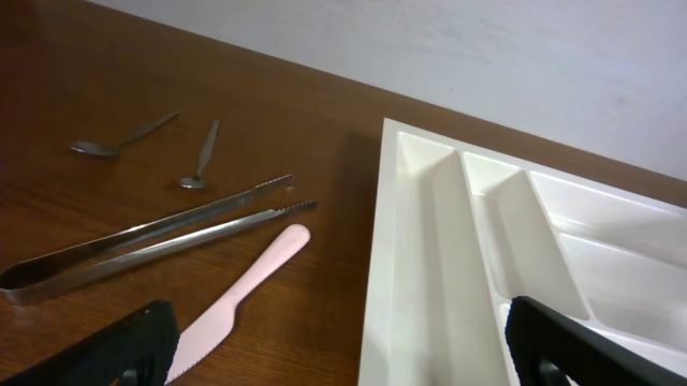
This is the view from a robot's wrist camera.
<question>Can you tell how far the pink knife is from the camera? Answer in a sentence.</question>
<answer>It's roughly 22.1 cm from the lens.</answer>
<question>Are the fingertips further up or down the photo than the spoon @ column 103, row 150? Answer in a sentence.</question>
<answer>In the photo, the fingertips appear further down.</answer>
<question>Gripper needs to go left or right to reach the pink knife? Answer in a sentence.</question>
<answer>For the pink knife, it's left.</answer>
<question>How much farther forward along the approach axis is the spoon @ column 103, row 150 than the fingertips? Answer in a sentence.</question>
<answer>I'd say 23.8 cm.</answer>
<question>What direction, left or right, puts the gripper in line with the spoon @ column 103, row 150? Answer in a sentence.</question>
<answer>The answer is left.</answer>
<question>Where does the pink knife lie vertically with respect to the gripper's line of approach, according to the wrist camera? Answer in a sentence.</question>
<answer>That's 10.7 cm down, gripper frame.</answer>
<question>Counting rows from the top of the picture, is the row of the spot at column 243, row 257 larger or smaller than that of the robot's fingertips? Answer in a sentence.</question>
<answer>The row number is smaller for the spot at column 243, row 257.</answer>
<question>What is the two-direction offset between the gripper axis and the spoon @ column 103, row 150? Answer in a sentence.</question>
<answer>Move the gripper 22.7 cm left and 3.4 cm down.</answer>
